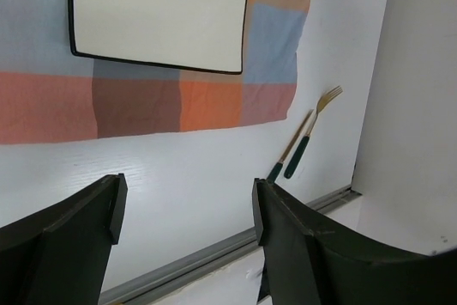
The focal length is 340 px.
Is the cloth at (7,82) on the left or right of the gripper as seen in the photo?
Left, I think.
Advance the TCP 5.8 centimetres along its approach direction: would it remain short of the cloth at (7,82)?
yes
